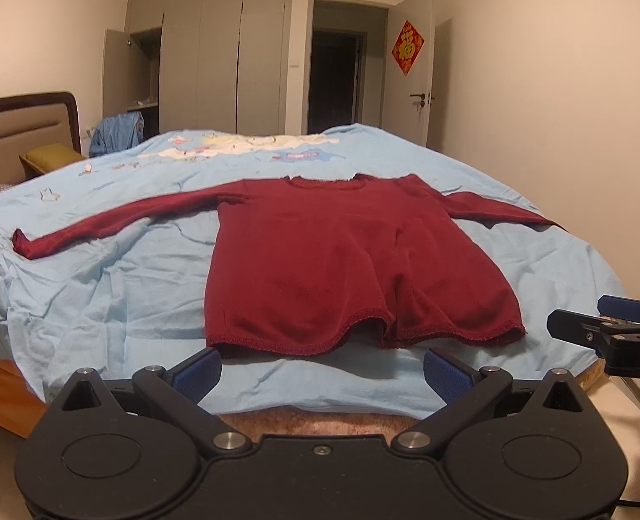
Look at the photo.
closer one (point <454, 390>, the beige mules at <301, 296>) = Not found
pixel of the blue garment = <117, 129>
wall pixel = <550, 110>
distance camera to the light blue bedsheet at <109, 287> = 30.0 centimetres
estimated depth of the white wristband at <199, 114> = Not found
